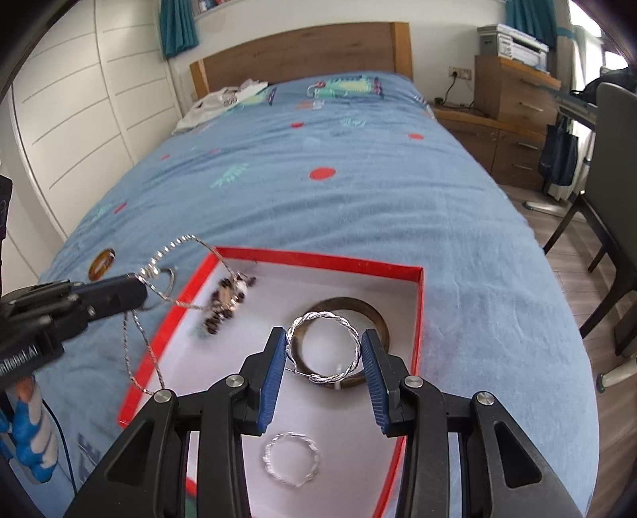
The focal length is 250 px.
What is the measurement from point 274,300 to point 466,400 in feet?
0.610

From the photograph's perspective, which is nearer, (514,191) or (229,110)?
(229,110)

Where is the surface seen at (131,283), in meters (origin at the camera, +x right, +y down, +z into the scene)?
(-0.109, 0.006, 0.108)

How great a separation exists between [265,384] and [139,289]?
9.7cm

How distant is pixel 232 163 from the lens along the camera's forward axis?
1.617ft

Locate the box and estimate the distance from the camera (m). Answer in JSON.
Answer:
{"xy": [318, 257], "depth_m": 0.204}

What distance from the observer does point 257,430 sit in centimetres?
6.3

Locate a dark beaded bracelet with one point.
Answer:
(227, 303)

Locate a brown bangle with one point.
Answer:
(358, 308)

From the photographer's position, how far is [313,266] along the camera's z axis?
0.695 feet

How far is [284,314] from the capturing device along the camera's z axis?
0.214m

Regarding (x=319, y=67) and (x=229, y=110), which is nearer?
(x=229, y=110)

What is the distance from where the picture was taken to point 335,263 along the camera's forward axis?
0.662 feet

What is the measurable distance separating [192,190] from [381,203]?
0.373m

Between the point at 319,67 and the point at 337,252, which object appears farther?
the point at 319,67

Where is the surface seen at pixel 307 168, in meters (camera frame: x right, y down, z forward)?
(-0.030, -0.185, 0.413)

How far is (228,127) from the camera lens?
81.9 cm

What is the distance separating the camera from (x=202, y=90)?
1.323 m

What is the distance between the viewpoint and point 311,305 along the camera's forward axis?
214mm

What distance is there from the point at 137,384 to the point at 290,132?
0.662m

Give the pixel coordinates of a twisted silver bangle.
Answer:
(346, 331)
